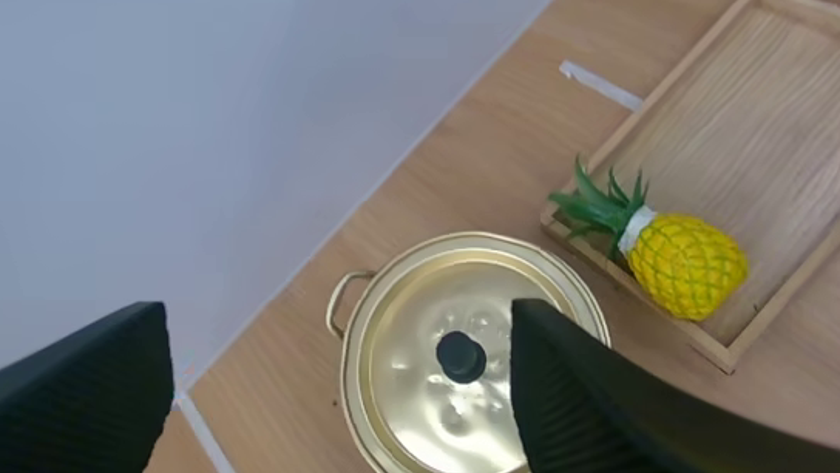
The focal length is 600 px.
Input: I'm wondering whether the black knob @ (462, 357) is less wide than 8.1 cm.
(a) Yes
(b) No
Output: (a)
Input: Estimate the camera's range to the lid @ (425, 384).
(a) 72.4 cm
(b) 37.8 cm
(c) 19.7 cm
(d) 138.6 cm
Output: (b)
